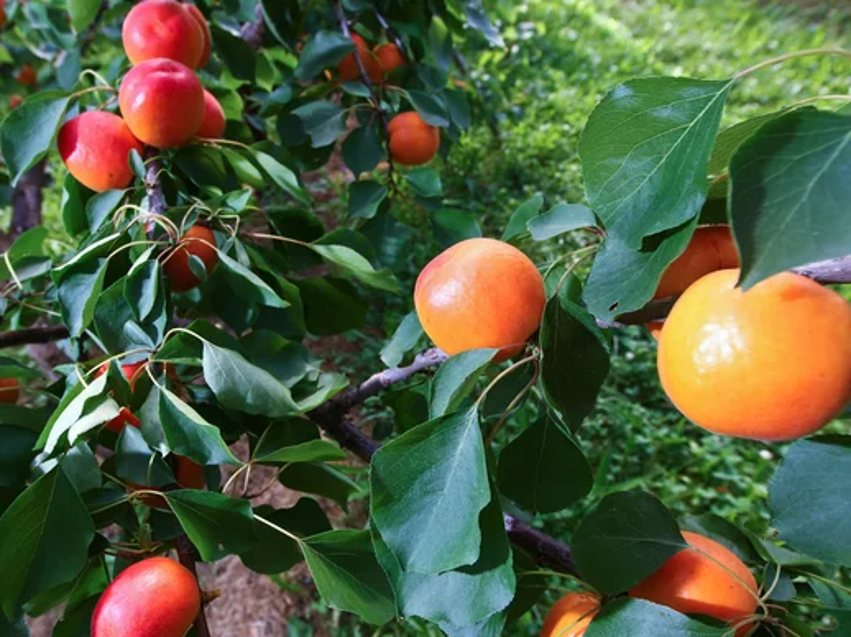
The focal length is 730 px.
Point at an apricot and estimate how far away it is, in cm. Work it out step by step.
Position in the image: (703, 583)
Edges: (649, 575), (758, 598)
Span in pixels = sqrt((758 - 649)^2 + (598 - 575)^2) = 111 px
True span ≈ 4.2 cm
Depth = focal length * true span / span in pixels = 730 * 4.2 / 111 = 27.6 cm
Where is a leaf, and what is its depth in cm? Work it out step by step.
Position in the image: (651, 153)
Edges: (610, 235), (687, 77)
Span in pixels = sqrt((687 - 610)^2 + (235 - 77)^2) = 176 px
True span ≈ 5.3 cm
Depth = focal length * true span / span in pixels = 730 * 5.3 / 176 = 22.0 cm
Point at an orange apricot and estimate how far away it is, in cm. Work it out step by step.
Position in the image: (480, 297)
Edges: (413, 297), (544, 297)
Span in pixels = 544 - 413 = 131 px
True span ≈ 4.6 cm
Depth = focal length * true span / span in pixels = 730 * 4.6 / 131 = 25.6 cm
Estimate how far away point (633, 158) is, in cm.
22.4
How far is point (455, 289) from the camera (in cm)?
25.7
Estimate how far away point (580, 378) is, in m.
0.255
